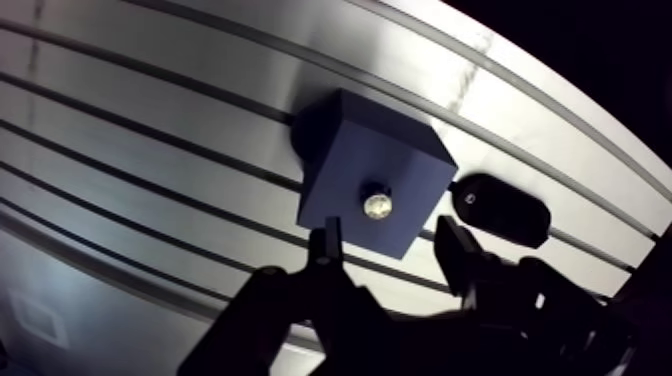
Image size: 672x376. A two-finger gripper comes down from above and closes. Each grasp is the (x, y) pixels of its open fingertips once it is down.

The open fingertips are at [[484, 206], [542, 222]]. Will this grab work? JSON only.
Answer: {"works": false, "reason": "slips"}

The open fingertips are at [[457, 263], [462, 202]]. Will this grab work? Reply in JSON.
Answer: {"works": false, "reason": "slips"}

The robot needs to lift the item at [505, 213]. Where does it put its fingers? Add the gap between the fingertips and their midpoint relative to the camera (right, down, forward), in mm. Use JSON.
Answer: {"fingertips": [[506, 243], [518, 178]], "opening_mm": 66, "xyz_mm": [162, 18, 298]}

